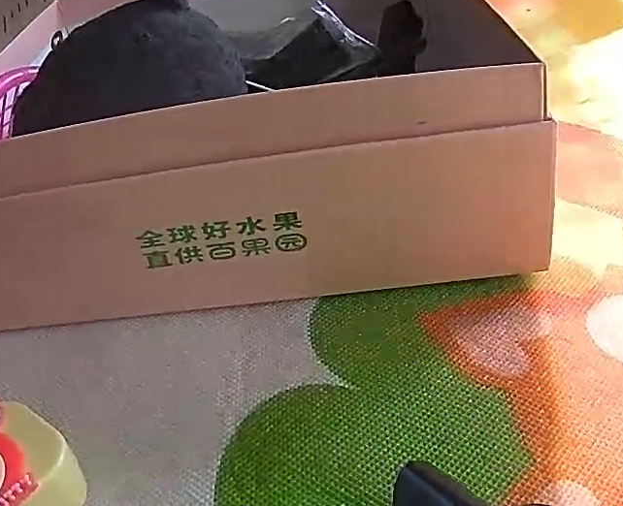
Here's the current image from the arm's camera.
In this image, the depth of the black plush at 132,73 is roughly 22.3 centimeters.
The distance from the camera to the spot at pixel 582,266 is 22.1 centimeters.
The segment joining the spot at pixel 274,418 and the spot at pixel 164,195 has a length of 6.8 centimeters.
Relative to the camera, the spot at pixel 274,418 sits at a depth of 18.5 centimeters.
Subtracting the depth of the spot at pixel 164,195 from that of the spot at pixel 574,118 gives 9.8 centimeters.
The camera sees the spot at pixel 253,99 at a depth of 18.5 centimeters.
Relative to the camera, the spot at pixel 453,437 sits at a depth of 17.2 centimeters.
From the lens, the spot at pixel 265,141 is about 19.1 centimeters away.
